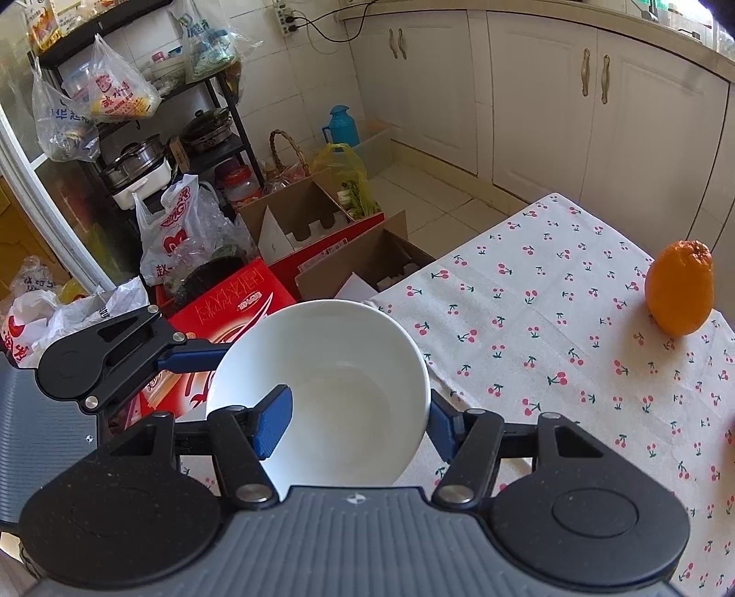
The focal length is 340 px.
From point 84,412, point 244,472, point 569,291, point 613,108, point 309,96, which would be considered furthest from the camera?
point 309,96

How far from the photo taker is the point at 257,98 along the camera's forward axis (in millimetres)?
1308

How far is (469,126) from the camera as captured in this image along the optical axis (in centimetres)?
110.6

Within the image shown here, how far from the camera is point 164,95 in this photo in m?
0.820

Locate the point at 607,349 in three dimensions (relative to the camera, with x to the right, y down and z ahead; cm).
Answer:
(22.5, 3.0, 24.7)

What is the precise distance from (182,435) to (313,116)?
1.762m

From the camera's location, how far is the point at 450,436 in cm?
10.0

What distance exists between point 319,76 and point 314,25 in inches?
10.80

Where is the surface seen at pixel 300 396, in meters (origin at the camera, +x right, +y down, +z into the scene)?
(-0.029, 0.041, 0.171)

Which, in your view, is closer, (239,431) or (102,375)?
(239,431)

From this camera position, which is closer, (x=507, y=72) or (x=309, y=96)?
(x=507, y=72)

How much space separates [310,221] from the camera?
1046 millimetres

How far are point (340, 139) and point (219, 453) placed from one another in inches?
63.58

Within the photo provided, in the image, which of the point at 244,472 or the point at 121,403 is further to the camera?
the point at 121,403

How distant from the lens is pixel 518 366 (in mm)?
259

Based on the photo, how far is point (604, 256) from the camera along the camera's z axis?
0.308 m

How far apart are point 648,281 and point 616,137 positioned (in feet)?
2.390

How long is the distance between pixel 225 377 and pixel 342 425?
0.062 metres

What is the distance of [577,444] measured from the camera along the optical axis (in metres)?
0.070

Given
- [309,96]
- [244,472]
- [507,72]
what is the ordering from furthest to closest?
[309,96] > [507,72] > [244,472]

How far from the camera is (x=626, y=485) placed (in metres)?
0.047

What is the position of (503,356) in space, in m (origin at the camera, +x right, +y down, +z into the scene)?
(0.123, 0.034, 0.267)

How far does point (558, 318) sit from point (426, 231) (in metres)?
1.041
